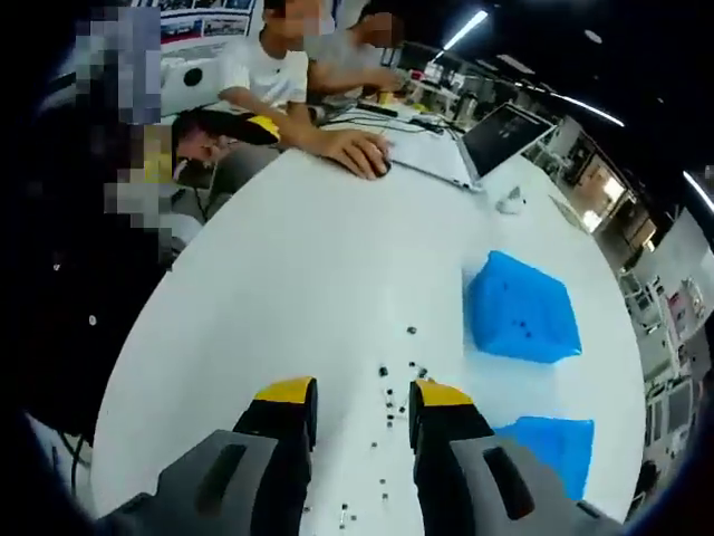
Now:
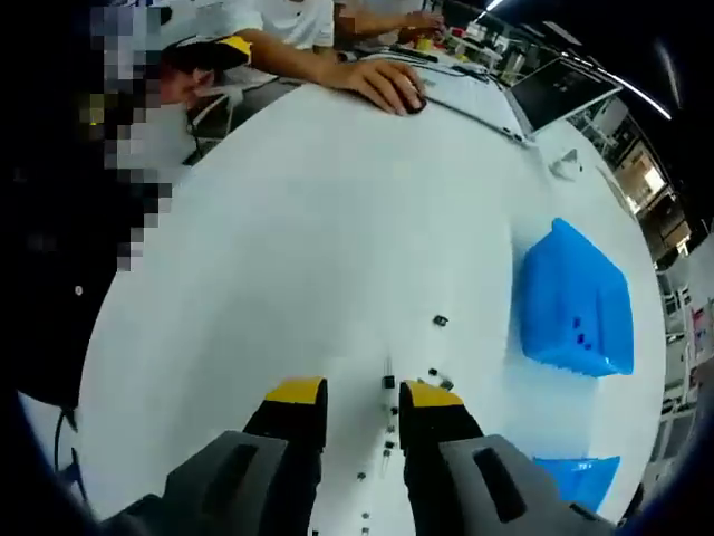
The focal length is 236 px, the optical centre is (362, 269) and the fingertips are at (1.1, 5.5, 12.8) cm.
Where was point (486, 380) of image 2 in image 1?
[452, 368]
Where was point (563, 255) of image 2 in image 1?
[501, 277]
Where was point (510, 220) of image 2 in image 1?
[459, 254]
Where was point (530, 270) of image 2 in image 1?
[476, 290]
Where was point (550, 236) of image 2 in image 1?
[488, 264]
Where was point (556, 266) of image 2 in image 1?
[495, 286]
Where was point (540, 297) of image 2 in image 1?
[485, 309]
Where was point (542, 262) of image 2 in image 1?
[484, 284]
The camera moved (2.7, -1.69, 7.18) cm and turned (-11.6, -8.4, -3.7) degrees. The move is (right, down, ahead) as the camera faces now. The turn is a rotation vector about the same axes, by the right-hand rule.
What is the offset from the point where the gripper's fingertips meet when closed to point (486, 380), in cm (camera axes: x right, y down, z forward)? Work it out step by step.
In image 1: (452, 368)
Lens distortion: too large to triangulate
Estimated depth ~ 14.0 cm
Right of the camera ~ 9.0 cm
Down from the camera ~ 8.0 cm
Offset = (right, down, depth) - fingertips = (9.0, 8.0, 14.0) - (1.1, 5.5, 12.8) = (7.9, 2.5, 1.2) cm
Between the fingers? no
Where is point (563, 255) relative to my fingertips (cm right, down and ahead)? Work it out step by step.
In image 1: (501, 277)
Lens distortion: too large to triangulate
Estimated depth ~ 13.5 cm
Right of the camera ~ 15.9 cm
Down from the camera ~ -1.1 cm
Offset = (right, down, depth) - fingertips = (15.9, -1.1, 13.5) - (1.1, 5.5, 12.8) = (14.8, -6.6, 0.7) cm
Between the fingers? no
